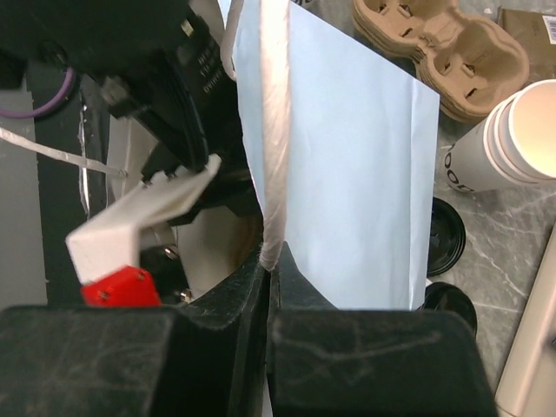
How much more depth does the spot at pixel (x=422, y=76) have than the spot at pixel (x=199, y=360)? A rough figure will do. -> about 0.34 metres
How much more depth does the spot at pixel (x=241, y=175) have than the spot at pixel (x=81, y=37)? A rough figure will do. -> about 0.09 metres
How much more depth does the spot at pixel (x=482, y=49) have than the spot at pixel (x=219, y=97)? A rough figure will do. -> about 0.24 metres
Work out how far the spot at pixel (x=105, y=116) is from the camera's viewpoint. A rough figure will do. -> about 0.41 metres
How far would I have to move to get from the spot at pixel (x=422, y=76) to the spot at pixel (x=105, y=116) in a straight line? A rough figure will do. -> about 0.38 metres
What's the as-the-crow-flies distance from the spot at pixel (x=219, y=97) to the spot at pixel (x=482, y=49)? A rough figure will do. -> about 0.38 metres
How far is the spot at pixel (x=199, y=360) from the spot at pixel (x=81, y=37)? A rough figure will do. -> about 0.07 metres
